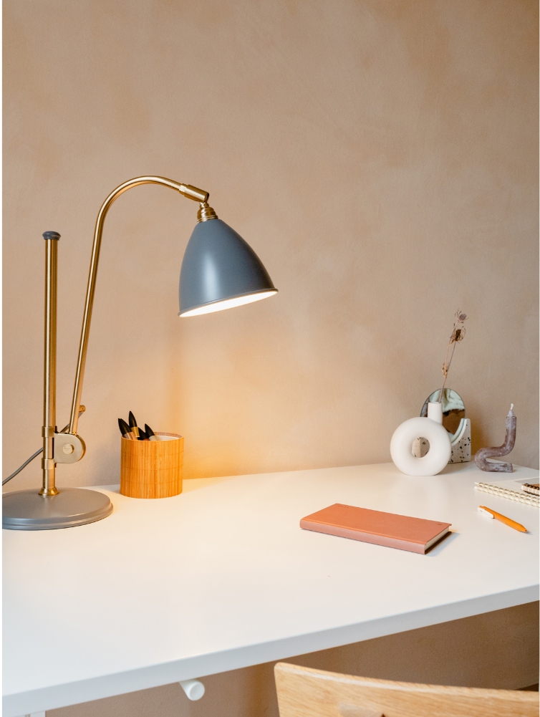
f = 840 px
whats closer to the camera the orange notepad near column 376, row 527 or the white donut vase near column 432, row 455 The orange notepad
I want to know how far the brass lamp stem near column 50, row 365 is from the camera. Approximately 1.29 metres
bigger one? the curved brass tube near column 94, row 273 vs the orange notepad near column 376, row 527 The curved brass tube
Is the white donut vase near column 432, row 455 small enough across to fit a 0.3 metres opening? Yes
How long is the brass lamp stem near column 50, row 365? Approximately 0.40 metres
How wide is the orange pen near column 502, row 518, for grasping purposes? Approximately 0.01 metres
